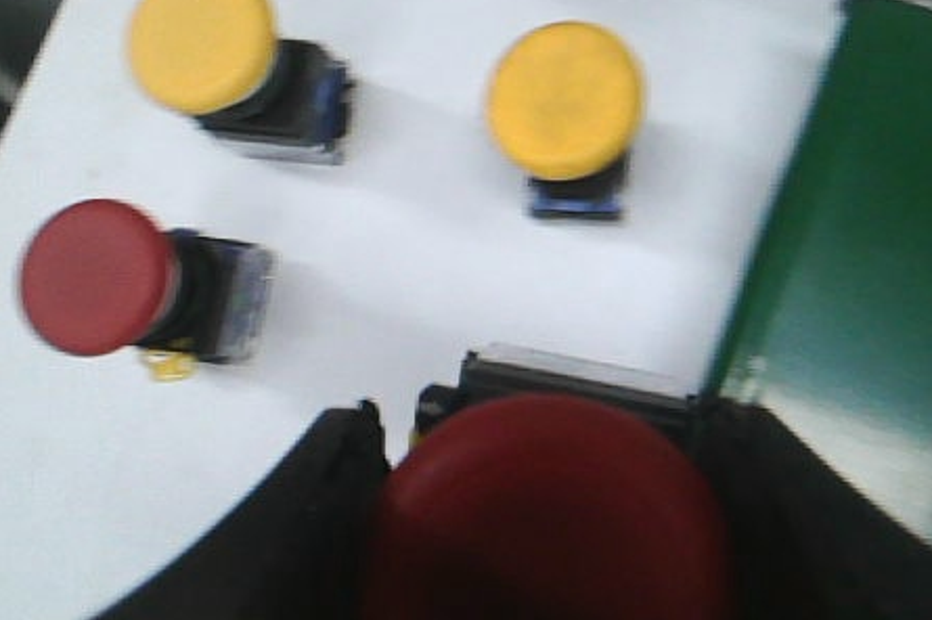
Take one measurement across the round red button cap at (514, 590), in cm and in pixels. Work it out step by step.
True size ≈ 3.7 cm
Endpoints: (363, 590), (729, 590)
Apparent size = 729 - 363 = 366 px
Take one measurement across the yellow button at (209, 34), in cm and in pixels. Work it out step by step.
True size ≈ 3.7 cm
Endpoints: (130, 61), (271, 14)
Apparent size = √((271 - 130)² + (61 - 14)²) = 149 px
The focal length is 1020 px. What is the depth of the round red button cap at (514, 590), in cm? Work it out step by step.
Distance from the camera = focal length × true size / apparent size = 1020 × 3.7 / 366 = 10.3 cm
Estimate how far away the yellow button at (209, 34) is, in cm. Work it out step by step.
Distance from the camera = focal length × true size / apparent size = 1020 × 3.7 / 149 = 25.3 cm
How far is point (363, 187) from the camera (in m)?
0.321
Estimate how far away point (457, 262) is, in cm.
31.4
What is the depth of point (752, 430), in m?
0.112
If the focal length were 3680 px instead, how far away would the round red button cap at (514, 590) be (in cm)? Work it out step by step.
Distance from the camera = focal length × true size / apparent size = 3680 × 3.7 / 366 = 37.2 cm
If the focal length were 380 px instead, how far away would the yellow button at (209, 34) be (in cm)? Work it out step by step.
Distance from the camera = focal length × true size / apparent size = 380 × 3.7 / 149 = 9.4 cm
